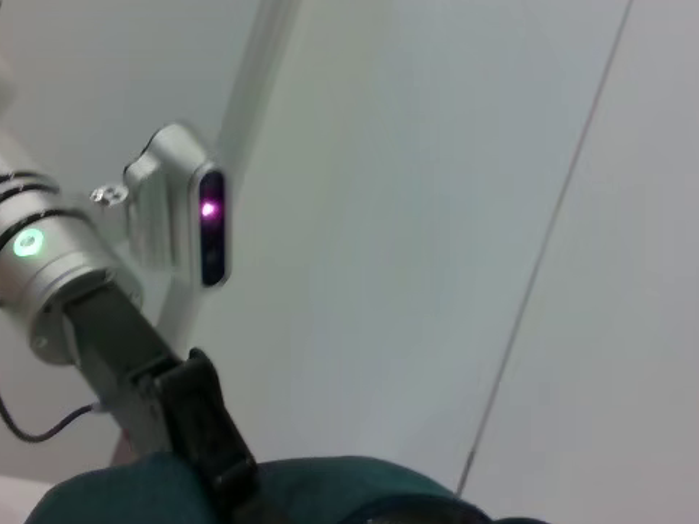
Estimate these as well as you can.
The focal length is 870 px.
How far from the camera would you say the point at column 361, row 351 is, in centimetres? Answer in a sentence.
The point at column 361, row 351 lies at roughly 87 cm from the camera.
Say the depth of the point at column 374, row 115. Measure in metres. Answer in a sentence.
Seen from the camera, the point at column 374, row 115 lies at a depth of 0.97 m.
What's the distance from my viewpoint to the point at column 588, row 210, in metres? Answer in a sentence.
The point at column 588, row 210 has a depth from the camera of 0.66 m.
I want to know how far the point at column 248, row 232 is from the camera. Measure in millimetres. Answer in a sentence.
The distance from the camera to the point at column 248, row 232 is 1197 mm.
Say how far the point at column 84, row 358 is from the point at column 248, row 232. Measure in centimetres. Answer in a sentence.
As the crow flies, the point at column 84, row 358 to the point at column 248, row 232 is 79 cm.
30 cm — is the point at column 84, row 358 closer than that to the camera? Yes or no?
No
